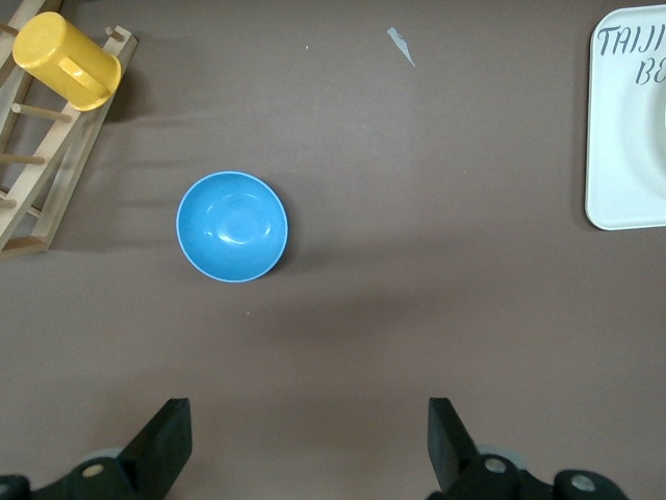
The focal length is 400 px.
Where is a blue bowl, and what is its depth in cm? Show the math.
Pixel: (232, 228)
Edges: (176, 226), (287, 226)
Span in the image = 287 - 176 = 111 px
Actual span ≈ 13.4 cm
Depth = focal length × actual span / span in the image = 400 × 13.4 / 111 = 48.3 cm
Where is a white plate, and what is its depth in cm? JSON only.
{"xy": [625, 197], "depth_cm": 51.9}
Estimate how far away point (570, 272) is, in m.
0.539
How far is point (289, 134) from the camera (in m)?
0.509
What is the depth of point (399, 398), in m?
0.574
